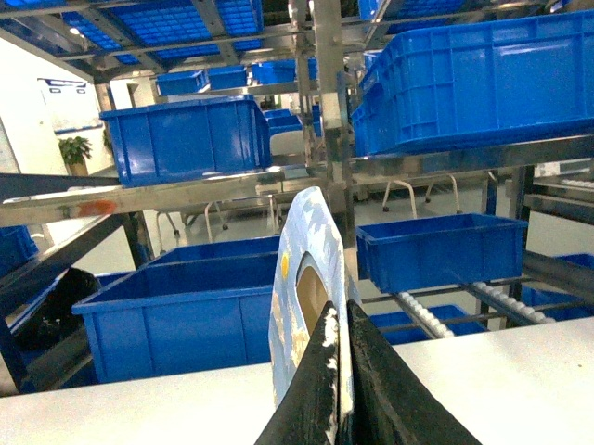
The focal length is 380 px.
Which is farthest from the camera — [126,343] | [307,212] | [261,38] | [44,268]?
[261,38]

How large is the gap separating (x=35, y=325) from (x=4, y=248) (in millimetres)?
365

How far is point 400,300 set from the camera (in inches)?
43.38

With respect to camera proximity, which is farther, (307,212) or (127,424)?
(127,424)

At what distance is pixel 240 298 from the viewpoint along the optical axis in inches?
28.66

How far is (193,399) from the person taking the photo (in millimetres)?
619

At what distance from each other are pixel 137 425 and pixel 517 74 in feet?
2.647

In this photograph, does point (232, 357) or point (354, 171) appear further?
point (232, 357)

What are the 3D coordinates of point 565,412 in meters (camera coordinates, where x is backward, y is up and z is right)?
(-0.518, -0.258, 0.367)

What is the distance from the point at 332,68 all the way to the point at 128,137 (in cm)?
53.5

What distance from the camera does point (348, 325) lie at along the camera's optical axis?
8.7cm

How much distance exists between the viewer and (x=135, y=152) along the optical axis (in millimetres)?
851

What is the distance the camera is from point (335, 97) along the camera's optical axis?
1.819ft

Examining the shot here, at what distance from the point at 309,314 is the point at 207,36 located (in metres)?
1.030

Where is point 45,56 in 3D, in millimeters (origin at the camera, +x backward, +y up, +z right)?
(-939, 441, -656)

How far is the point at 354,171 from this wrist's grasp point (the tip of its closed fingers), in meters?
0.510

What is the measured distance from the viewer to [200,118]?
84.1cm

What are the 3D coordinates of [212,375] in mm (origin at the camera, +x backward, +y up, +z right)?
(-664, -262, -166)

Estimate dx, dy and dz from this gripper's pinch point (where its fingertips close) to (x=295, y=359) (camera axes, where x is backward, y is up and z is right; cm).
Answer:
(-5.8, -3.3, -1.3)

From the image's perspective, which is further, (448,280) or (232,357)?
(448,280)

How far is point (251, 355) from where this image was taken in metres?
0.752

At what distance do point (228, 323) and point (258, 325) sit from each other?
0.192 feet

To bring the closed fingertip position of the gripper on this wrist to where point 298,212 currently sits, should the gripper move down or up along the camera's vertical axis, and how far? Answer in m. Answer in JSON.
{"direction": "up", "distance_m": 0.029}

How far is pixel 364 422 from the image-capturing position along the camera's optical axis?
0.258 ft

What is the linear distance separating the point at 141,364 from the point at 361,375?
0.781 meters

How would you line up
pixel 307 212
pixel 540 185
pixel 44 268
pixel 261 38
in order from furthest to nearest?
1. pixel 540 185
2. pixel 261 38
3. pixel 44 268
4. pixel 307 212

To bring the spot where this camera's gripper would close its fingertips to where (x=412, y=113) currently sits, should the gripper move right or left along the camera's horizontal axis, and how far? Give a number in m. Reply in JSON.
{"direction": "right", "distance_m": 0.158}
